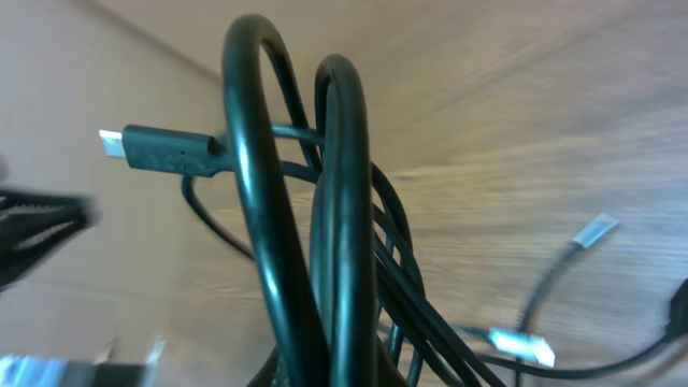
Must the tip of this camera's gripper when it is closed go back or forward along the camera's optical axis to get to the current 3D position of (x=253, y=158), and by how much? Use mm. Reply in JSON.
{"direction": "back", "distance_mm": 35}

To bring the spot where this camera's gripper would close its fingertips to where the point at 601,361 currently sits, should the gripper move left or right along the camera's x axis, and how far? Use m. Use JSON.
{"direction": "right", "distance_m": 0.172}

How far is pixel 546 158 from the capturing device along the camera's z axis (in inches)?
11.66

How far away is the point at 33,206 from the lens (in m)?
0.310

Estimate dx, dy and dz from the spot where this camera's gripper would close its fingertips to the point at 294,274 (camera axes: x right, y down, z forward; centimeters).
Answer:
(-0.8, -2.1, -3.5)

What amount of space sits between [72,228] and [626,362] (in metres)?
0.461

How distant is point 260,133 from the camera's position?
62mm

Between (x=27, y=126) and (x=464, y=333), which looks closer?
(x=464, y=333)

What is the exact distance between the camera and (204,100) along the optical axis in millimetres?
1001

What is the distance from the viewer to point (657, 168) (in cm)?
23.8

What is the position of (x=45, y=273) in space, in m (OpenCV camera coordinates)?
(-0.618, 0.172, 0.723)

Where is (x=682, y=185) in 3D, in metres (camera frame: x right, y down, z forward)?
(0.222, -0.004, 0.225)

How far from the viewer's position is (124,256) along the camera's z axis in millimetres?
820

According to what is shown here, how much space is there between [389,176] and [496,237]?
6.23 inches

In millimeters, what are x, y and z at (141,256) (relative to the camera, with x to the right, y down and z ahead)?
(-485, 158, 844)

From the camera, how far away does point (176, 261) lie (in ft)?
2.938

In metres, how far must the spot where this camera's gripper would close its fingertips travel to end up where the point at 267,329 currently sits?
0.477

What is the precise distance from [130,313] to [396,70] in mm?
801

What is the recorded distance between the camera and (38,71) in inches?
29.96

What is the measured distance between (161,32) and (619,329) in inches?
39.13

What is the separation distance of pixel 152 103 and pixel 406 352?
0.886 m

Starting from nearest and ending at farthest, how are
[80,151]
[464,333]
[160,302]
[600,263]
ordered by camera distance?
[600,263] → [464,333] → [80,151] → [160,302]

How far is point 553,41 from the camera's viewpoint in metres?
0.326

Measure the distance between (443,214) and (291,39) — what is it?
0.592 m

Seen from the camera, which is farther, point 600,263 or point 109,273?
point 109,273

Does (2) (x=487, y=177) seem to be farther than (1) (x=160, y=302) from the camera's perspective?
No

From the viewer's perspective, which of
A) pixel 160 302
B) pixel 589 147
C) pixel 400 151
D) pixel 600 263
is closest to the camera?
pixel 600 263
